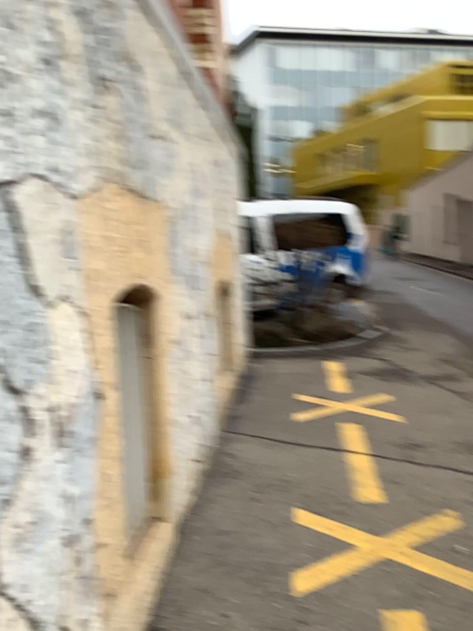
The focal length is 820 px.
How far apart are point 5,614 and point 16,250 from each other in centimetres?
73

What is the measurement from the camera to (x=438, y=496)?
429cm

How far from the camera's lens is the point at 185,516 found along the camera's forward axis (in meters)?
3.95

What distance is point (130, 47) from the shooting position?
9.62ft

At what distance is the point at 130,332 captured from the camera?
3.15m

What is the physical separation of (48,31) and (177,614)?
6.79ft

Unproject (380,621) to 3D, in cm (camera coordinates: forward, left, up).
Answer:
(297, -53, -112)

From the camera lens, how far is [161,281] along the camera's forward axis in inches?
132

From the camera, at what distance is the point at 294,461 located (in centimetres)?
492

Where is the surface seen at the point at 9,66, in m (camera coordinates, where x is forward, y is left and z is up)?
(1.70, 0.46, 0.50)

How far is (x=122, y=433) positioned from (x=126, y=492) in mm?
209

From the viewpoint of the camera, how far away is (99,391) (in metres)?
2.40

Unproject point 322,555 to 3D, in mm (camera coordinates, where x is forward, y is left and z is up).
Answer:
(3572, -374, -1051)

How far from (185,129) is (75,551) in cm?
260

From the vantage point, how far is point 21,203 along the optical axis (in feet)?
5.77

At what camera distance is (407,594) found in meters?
3.19
